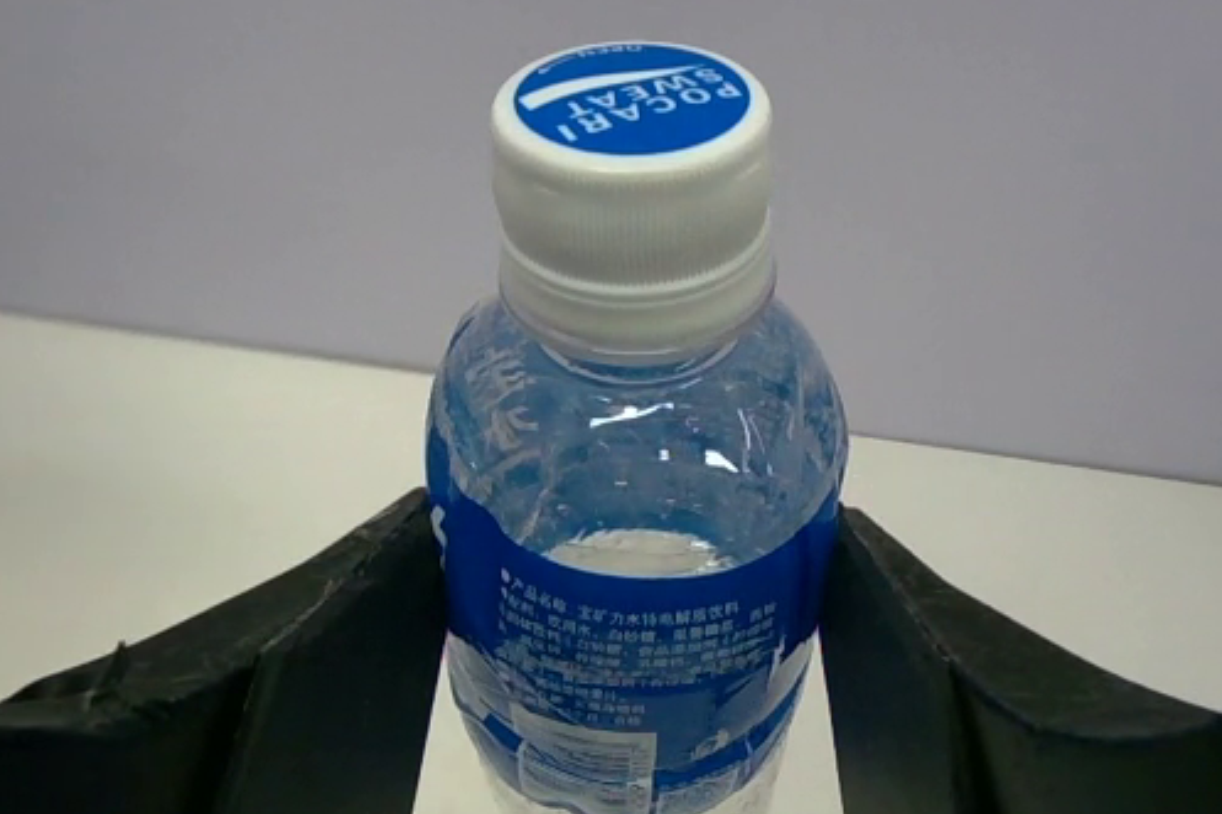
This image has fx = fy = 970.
Measured across, the white cap comes to three centimetres.
From the look of it, the blue-labelled bottle is twelve centimetres from the camera.
From the blue-labelled bottle at (635, 458) to the white cap at (630, 141) it is four centimetres.
